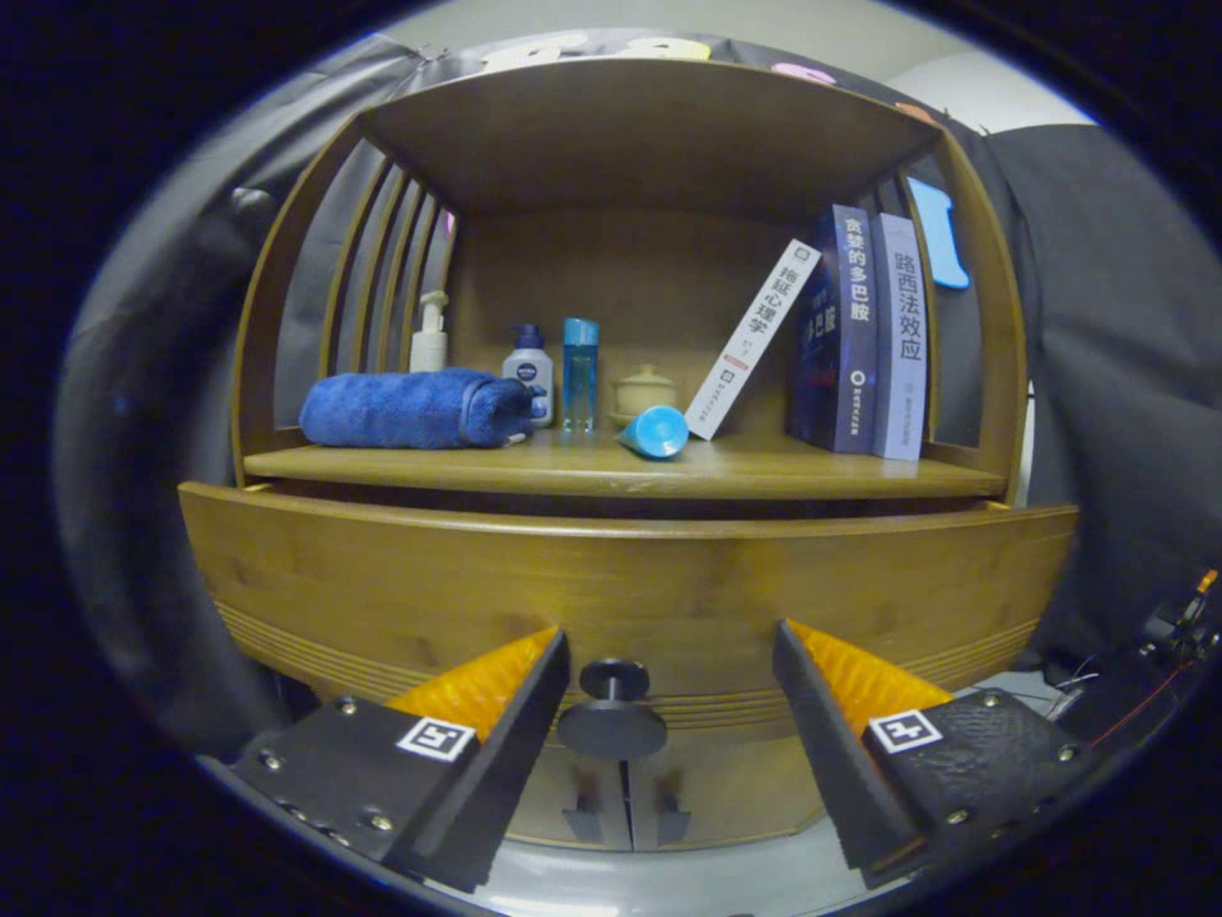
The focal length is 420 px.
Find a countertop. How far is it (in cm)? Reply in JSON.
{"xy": [614, 473], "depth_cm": 19.9}
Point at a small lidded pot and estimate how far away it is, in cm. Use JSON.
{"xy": [646, 390], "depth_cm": 43.0}
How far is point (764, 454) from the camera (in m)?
0.30
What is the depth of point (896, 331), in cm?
27.8
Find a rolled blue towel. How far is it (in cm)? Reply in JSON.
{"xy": [416, 409], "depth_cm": 23.6}
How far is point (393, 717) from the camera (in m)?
0.07
